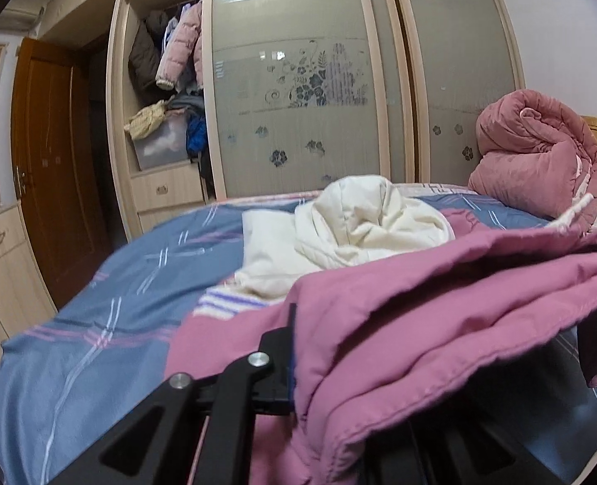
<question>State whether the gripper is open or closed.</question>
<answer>Can't tell; fabric hides part of it.</answer>
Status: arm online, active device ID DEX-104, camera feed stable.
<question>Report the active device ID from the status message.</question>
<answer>The active device ID is DEX-104.</answer>
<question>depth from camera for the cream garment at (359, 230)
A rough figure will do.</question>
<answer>About 385 millimetres.</answer>
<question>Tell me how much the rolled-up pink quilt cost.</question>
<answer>The photo can't show its price.</answer>
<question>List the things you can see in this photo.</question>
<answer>A bed with a blue patterned cover, pink and cream fabric, a rolled pink quilt, a wardrobe with clothes and a plastic bin, a brown door, and a black gripper.</answer>
